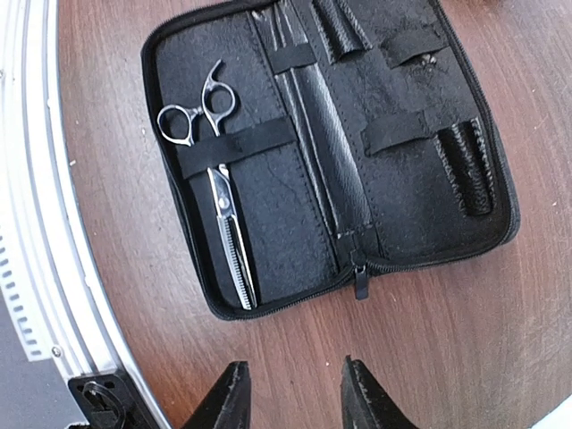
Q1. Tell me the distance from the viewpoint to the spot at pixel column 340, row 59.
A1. 0.18 metres

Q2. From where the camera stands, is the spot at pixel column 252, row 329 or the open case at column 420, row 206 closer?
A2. the open case at column 420, row 206

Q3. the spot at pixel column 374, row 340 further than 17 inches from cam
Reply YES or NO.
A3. NO

